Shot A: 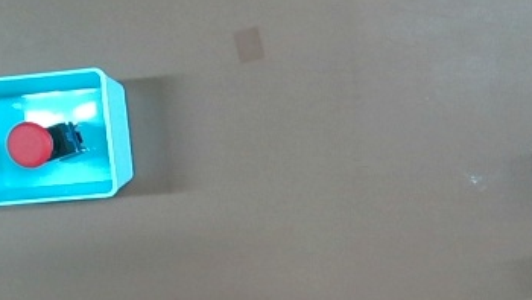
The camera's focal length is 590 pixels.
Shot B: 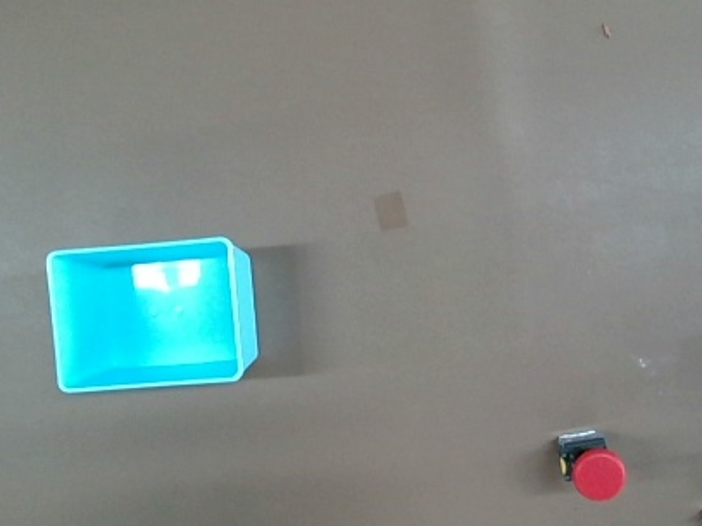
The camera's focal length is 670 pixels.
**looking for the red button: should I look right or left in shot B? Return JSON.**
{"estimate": "right"}

